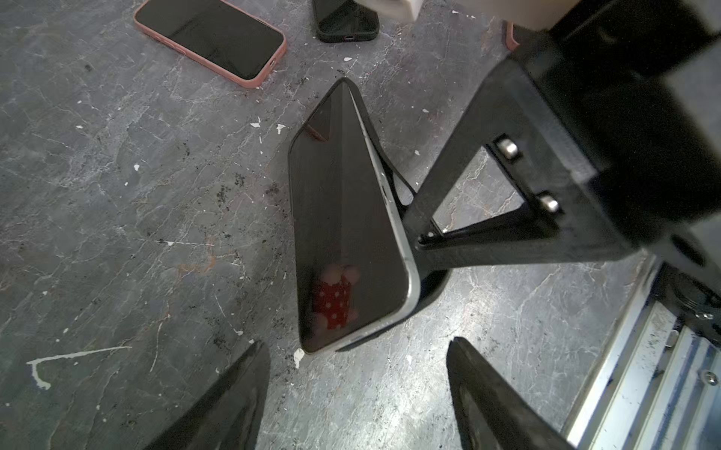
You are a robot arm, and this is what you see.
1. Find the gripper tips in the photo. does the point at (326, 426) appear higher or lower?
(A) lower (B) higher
A
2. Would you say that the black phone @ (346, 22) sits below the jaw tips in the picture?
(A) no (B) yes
A
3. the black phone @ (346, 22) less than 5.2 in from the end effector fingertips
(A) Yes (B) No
B
